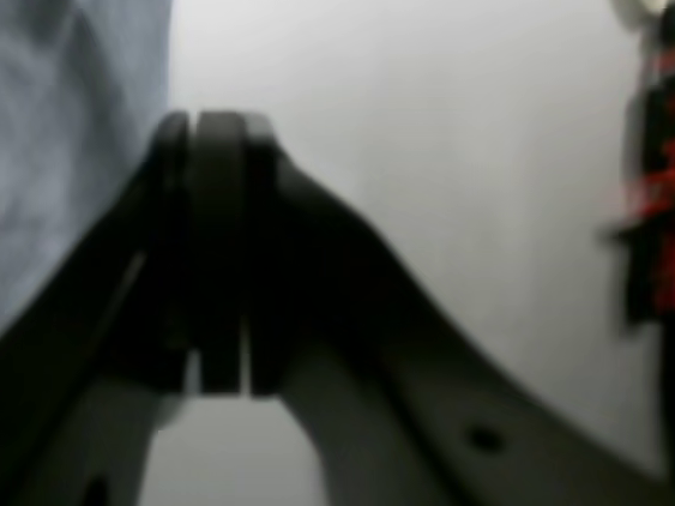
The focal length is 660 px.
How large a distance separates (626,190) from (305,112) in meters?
0.390

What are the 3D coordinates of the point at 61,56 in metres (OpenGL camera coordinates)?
(-0.079, 0.056, -0.176)

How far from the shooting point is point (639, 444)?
1.820ft

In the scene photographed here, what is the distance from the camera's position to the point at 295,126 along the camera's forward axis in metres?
0.255

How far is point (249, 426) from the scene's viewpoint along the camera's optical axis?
227 millimetres

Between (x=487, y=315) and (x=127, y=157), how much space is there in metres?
0.235

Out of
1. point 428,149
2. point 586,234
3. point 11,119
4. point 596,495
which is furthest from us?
point 586,234

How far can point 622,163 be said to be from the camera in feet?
1.861

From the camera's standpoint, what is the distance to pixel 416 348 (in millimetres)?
70

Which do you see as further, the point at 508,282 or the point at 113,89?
the point at 508,282

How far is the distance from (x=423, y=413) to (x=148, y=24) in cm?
17.7

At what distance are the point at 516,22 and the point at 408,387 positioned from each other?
1.356ft

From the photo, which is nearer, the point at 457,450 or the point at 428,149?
the point at 457,450

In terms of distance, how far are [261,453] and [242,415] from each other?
0.055ft

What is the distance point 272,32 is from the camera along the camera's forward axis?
248 mm

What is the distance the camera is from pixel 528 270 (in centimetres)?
41.4

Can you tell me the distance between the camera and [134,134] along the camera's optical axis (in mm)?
193

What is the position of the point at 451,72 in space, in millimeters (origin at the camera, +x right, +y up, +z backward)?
(59, 96, -357)

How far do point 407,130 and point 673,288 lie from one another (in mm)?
328

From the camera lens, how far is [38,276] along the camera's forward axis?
0.166m

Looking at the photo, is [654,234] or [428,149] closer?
[428,149]

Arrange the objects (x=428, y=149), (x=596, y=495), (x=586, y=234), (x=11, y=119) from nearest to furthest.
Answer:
(x=596, y=495) < (x=11, y=119) < (x=428, y=149) < (x=586, y=234)

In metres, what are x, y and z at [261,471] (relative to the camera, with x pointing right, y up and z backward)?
(-0.027, -0.075, -0.230)
